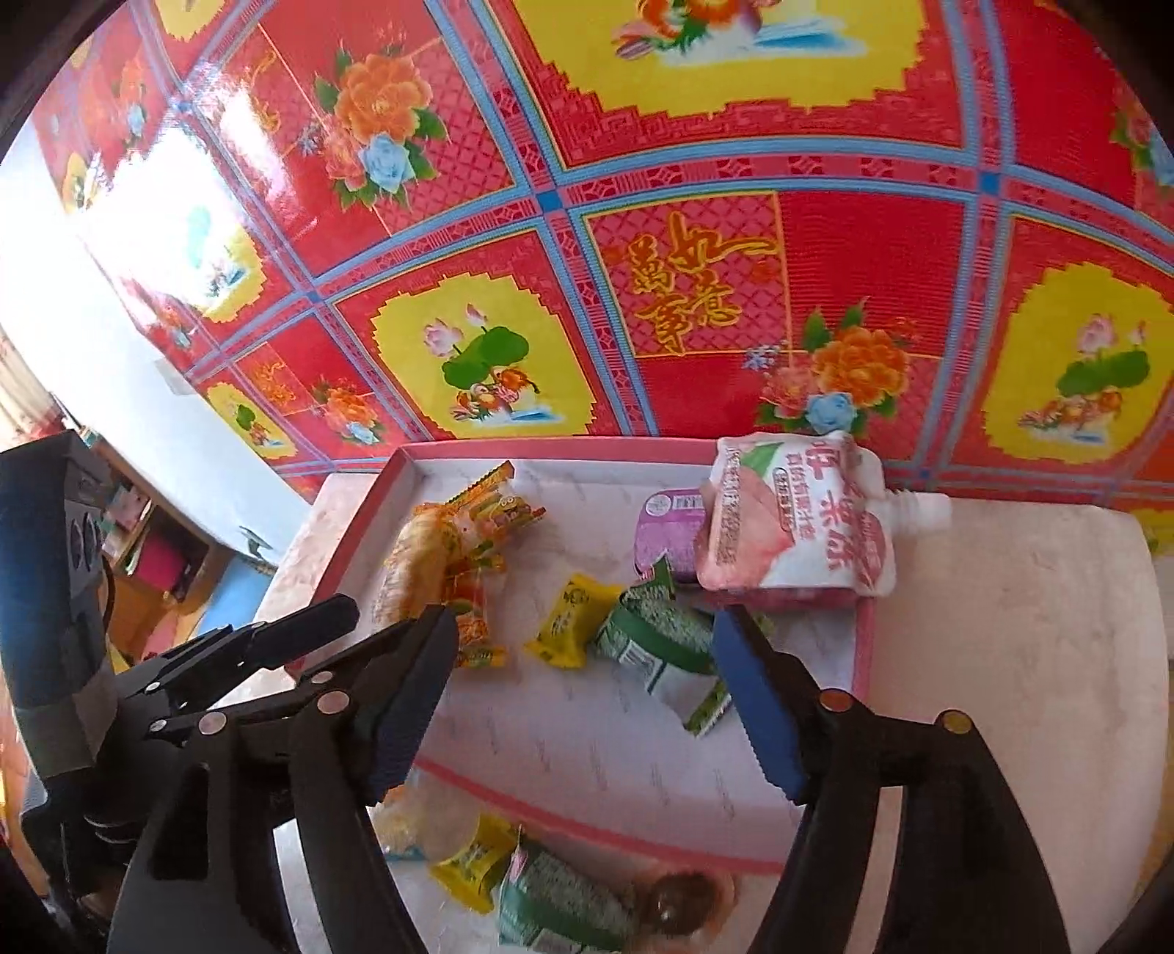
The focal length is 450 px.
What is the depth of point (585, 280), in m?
0.156
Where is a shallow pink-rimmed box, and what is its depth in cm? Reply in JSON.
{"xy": [366, 535], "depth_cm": 26.7}
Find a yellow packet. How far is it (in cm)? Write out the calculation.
Pixel: (573, 621)
Edge pixels: (550, 666), (595, 580)
Apparent size = sqrt((595 - 550)**2 + (666 - 580)**2) = 97 px
True size ~ 4.3 cm
Depth = focal length * true size / apparent size = 450 * 4.3 / 97 = 19.9 cm
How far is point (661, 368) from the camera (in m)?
0.183
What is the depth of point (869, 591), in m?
0.133
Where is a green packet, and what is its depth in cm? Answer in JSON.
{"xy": [652, 630], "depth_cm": 15.3}
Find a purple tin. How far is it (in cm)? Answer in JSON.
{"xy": [664, 531], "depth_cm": 19.9}
